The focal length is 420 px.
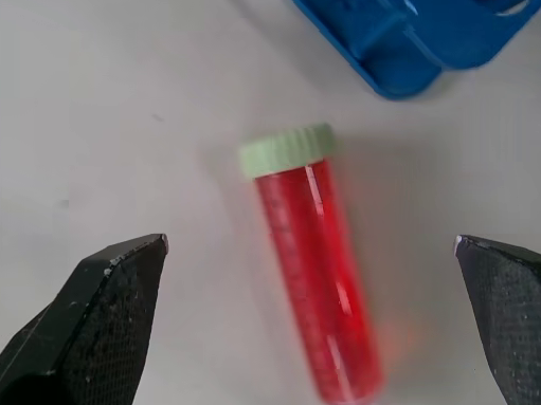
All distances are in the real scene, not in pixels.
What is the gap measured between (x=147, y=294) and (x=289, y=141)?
0.256 feet

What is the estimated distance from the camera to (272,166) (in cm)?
14.5

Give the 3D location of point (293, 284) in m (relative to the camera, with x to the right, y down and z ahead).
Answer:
(0.009, 0.031, 0.155)

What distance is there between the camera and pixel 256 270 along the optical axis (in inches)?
6.50

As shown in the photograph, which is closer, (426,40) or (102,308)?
(102,308)

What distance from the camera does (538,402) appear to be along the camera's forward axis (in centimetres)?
7.0

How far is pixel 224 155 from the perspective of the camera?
0.160 meters

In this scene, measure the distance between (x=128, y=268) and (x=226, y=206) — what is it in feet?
0.279

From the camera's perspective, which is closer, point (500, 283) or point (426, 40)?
point (500, 283)

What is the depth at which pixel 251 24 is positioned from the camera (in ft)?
0.517

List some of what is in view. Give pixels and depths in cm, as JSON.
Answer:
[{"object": "tube", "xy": [314, 281], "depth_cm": 15.3}]

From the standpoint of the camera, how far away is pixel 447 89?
170 mm

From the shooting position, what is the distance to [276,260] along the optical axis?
0.167m

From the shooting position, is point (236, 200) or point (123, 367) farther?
point (236, 200)

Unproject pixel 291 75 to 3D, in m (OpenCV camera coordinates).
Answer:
(0.008, -0.048, 0.161)

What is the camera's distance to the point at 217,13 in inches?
6.13

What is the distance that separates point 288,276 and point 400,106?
0.081 m
